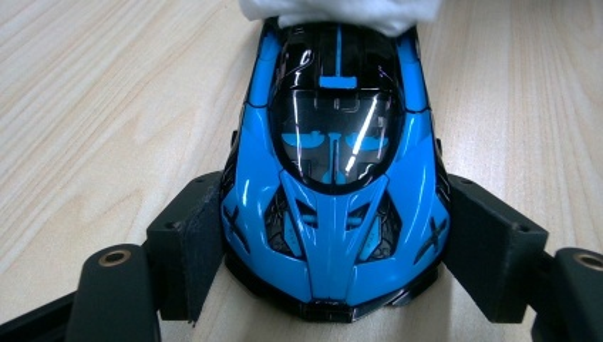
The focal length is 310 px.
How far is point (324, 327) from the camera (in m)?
0.093
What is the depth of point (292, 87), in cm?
9.2
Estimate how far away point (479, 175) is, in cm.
11.6
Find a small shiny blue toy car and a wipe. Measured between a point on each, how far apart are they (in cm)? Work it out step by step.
Small shiny blue toy car: pixel (336, 190), depth ≈ 8.0 cm
Wipe: pixel (388, 16), depth ≈ 9.5 cm
Offset in the image plane ≈ 5.6 cm
Depth offset = 9.5 - 8.0 = 1.5 cm
Distance = √(offset in the image plane² + depth offset²) = √(5.6² + 1.5²) = 5.8 cm
